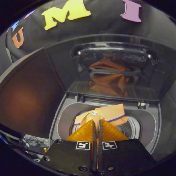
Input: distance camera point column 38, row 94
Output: Depth: 244 millimetres.
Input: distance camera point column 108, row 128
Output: Depth: 105 millimetres.
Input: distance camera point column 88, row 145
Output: Depth: 60 millimetres.
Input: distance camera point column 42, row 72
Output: Depth: 251 millimetres.
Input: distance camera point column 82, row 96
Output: Depth: 260 millimetres.
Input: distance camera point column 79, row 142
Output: Depth: 67 millimetres.
